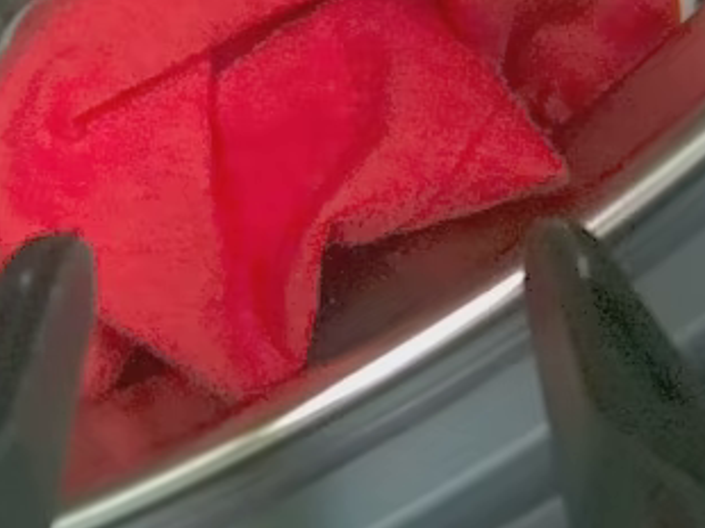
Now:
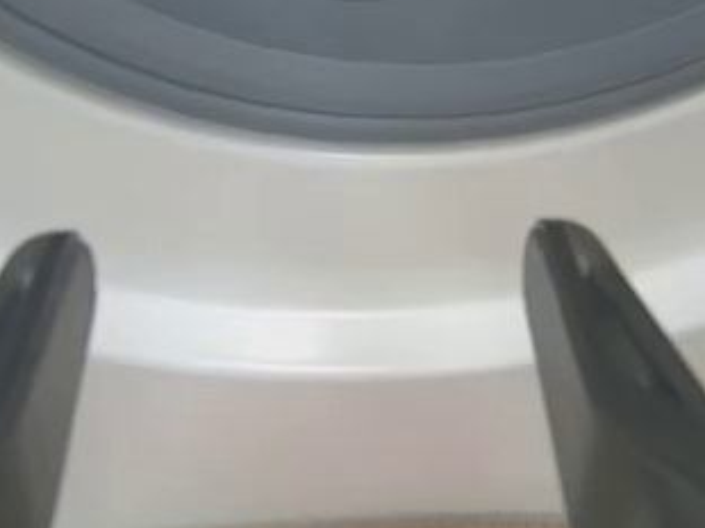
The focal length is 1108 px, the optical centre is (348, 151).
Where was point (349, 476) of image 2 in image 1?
out of view
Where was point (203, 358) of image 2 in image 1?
out of view
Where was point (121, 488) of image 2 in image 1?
out of view
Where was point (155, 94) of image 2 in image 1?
out of view
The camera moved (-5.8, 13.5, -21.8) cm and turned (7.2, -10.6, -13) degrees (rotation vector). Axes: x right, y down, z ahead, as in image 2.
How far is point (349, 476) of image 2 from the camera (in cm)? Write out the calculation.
Same point in image 1: out of view, so can't triangulate
Estimated depth ~ 39.9 cm
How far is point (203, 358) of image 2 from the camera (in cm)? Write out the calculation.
Same point in image 1: out of view, so can't triangulate
Estimated depth ~ 34.7 cm
